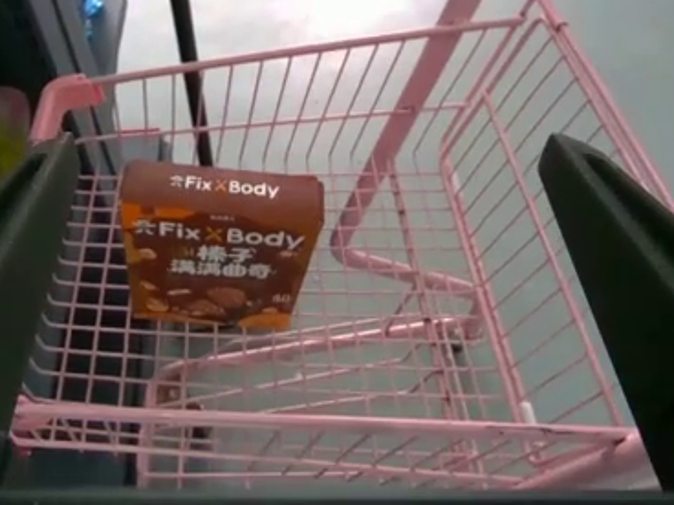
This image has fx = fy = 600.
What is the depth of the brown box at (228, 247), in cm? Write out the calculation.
Real size ≈ 13.3 cm
Edge pixels: (123, 237), (311, 255)
Size in the image = √((311 − 123)² + (255 − 237)²) = 189 px
Depth = focal length × real size / size in the image = 600 × 13.3 / 189 = 42.2 cm
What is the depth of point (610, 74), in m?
1.667
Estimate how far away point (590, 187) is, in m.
0.104
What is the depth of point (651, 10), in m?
1.845
